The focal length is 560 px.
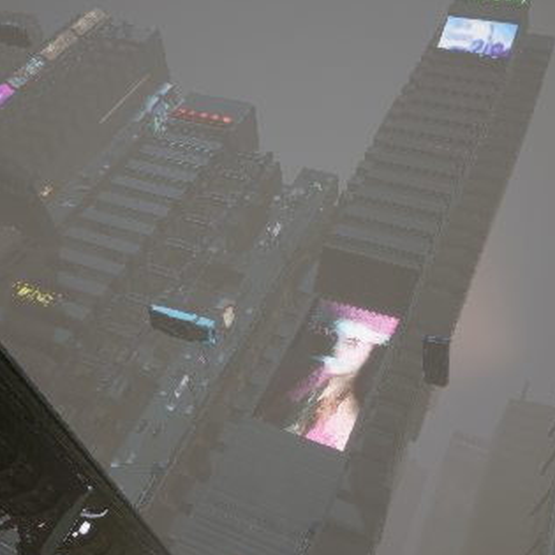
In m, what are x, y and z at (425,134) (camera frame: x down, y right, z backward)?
(-14.96, 16.15, -65.28)

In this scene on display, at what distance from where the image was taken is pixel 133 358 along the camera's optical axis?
52.9m

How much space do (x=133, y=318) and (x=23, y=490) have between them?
42756mm

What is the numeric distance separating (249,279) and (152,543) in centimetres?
3894

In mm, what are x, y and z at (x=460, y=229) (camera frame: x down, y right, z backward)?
(-4758, 20093, -63720)

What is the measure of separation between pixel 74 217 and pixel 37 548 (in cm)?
5560

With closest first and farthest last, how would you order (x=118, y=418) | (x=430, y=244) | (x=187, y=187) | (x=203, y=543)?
1. (x=203, y=543)
2. (x=118, y=418)
3. (x=430, y=244)
4. (x=187, y=187)

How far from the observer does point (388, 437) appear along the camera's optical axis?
1848 inches

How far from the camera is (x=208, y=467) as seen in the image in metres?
45.9

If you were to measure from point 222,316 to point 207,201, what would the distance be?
19989 millimetres

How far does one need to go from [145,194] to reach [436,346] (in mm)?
40199

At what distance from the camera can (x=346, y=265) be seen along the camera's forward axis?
5365cm

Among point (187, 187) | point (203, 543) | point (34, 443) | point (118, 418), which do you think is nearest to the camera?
point (34, 443)

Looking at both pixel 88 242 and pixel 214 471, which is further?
pixel 88 242

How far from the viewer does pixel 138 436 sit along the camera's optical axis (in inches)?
1847

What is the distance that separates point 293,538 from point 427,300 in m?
28.2

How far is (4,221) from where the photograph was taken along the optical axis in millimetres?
62387

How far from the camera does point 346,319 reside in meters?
72.5

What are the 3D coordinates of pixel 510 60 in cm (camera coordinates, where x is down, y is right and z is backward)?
(-2578, 2857, -7506)

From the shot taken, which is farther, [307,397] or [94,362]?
[307,397]

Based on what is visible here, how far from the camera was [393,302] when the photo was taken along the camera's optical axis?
52.0 m

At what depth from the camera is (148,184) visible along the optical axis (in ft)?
216

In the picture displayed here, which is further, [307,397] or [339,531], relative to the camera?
[307,397]
